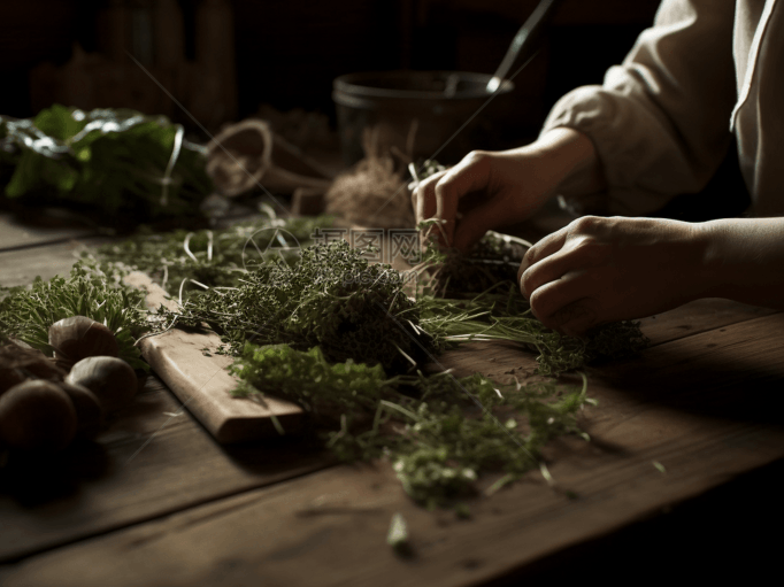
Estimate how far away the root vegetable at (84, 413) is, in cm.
70.9
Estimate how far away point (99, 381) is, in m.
0.763
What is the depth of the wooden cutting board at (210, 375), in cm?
78.2
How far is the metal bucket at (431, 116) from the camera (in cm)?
164.5
